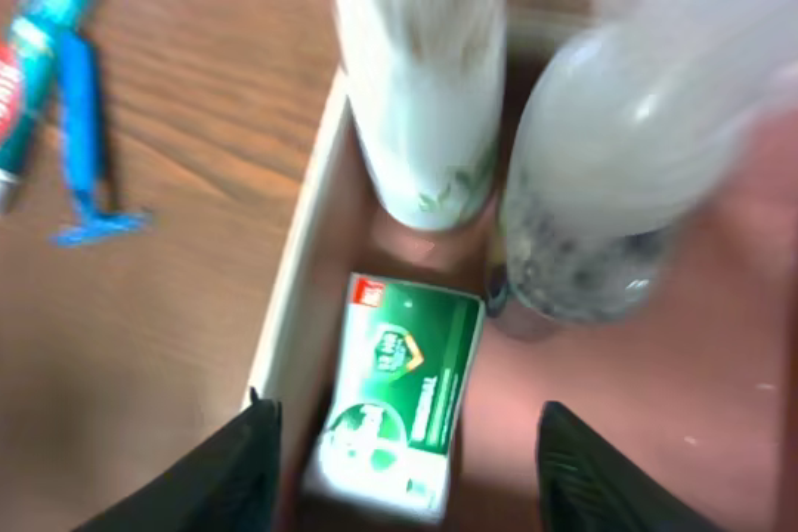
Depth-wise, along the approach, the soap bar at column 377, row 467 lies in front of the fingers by 5.9cm.
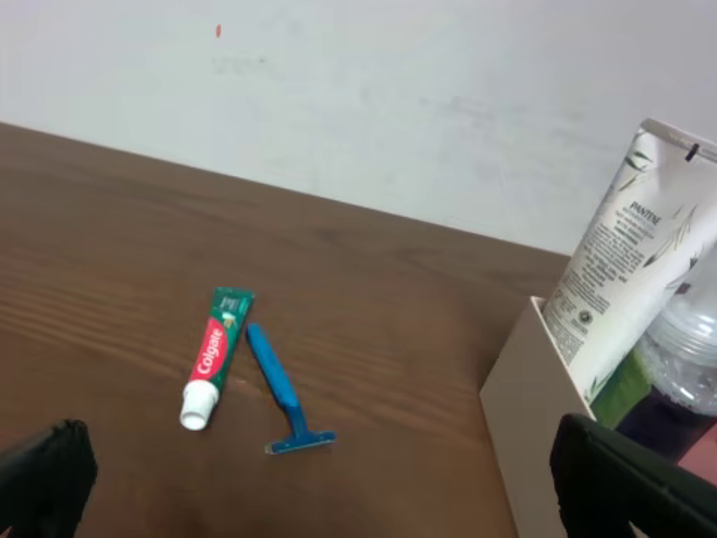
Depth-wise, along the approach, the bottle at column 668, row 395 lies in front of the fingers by 12.9cm.
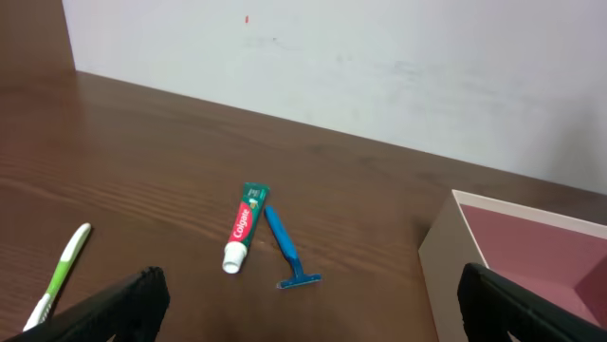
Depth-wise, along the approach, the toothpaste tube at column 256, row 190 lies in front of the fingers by 26.7cm.
